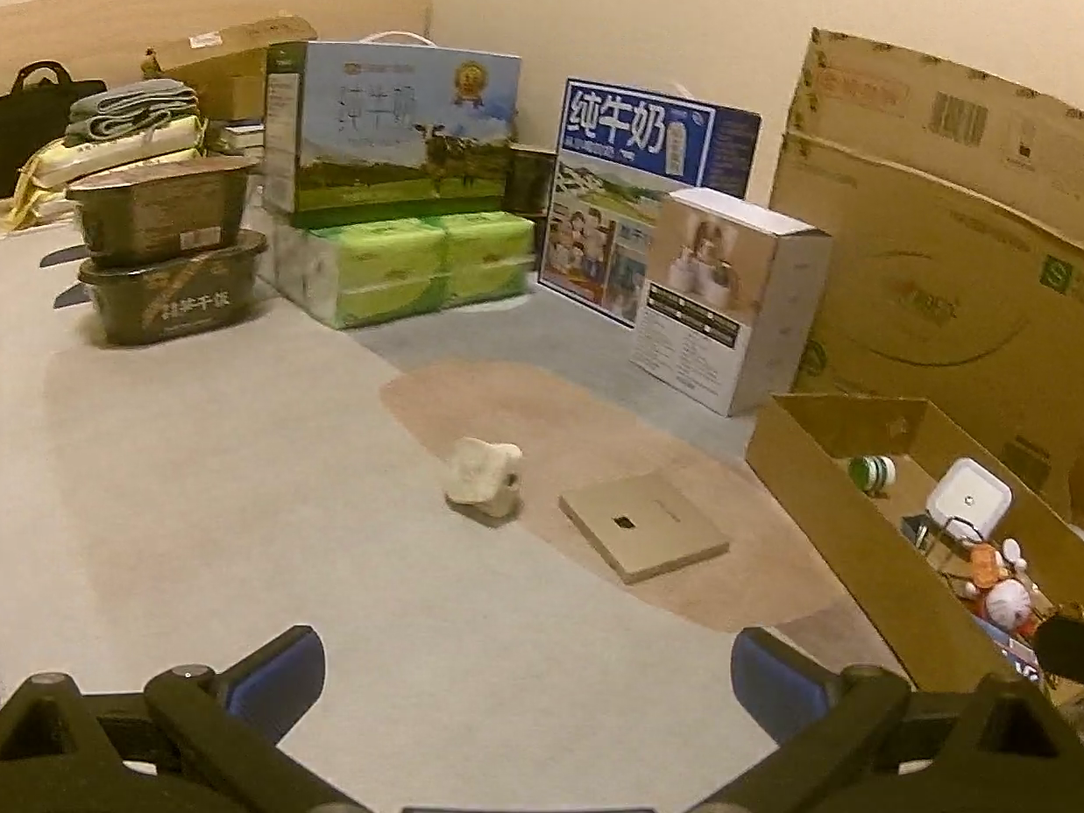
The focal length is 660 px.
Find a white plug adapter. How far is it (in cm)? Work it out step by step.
Pixel: (485, 477)
Opposite edges: (443, 474), (520, 485)
Span in the image = sqrt((520 - 443)**2 + (485 - 474)**2) = 78 px
Physical span ~ 5.2 cm
Distance from the camera = focal length * physical span / span in the image = 660 * 5.2 / 78 = 44.0 cm
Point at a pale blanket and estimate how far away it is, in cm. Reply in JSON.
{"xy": [195, 490], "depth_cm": 40.7}
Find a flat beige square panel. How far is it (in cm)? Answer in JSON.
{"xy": [641, 520], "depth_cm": 43.5}
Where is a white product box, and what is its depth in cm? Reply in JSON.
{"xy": [726, 305], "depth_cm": 55.6}
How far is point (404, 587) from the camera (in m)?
0.367
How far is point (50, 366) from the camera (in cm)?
51.6
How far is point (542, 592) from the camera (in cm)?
38.0
